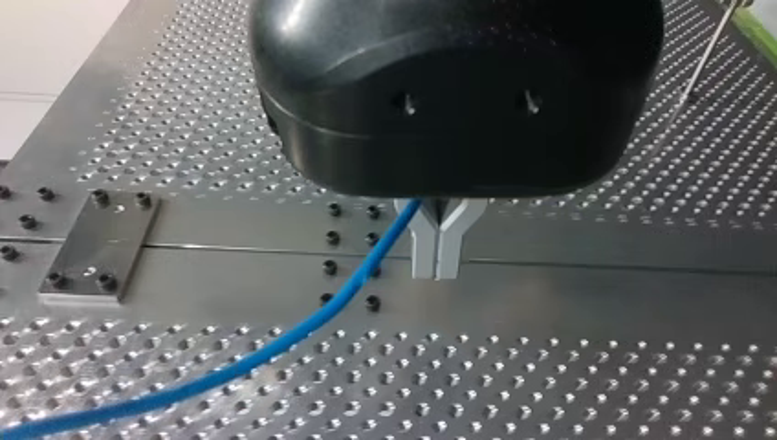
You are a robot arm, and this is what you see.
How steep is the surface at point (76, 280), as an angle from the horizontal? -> 1 deg
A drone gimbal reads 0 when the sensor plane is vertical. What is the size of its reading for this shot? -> 43 deg
